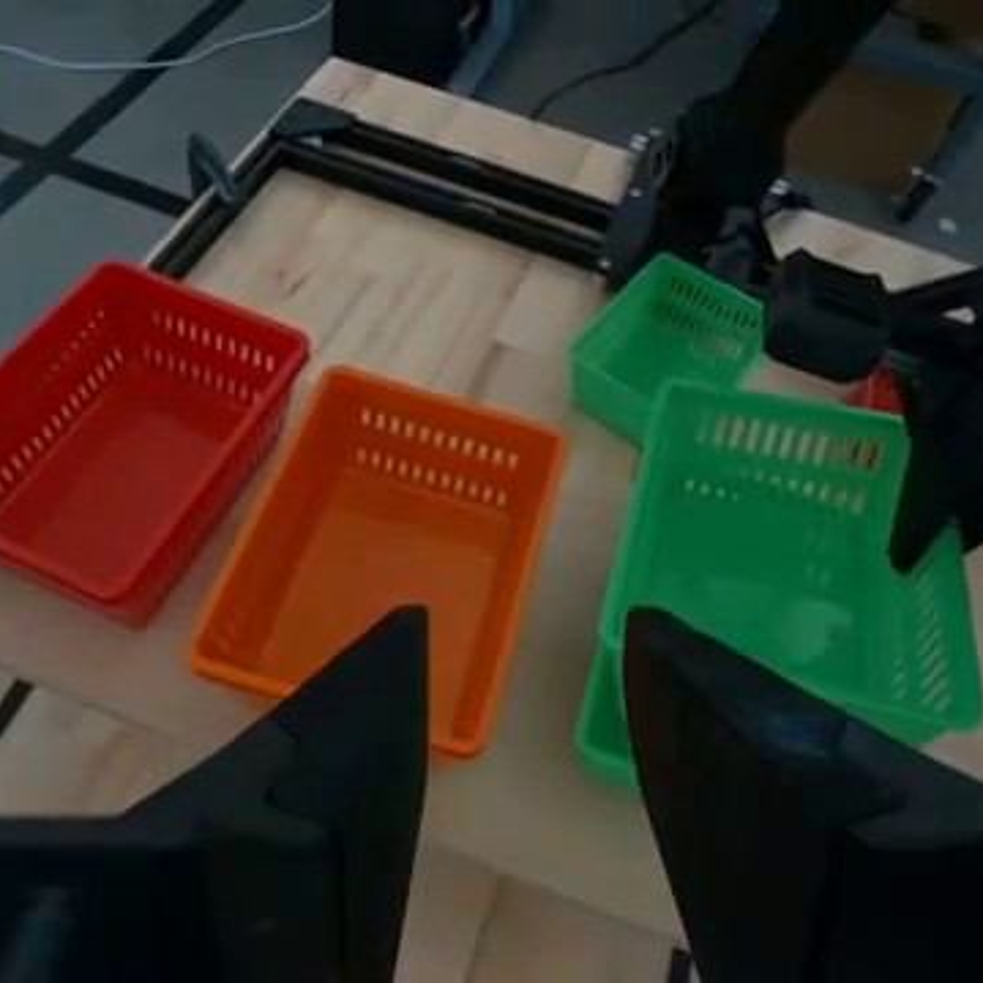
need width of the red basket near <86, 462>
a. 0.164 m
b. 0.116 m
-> b
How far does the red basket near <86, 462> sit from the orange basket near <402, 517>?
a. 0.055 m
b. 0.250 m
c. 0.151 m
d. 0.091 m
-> c
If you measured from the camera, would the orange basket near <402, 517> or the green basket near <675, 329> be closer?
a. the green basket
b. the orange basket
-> b
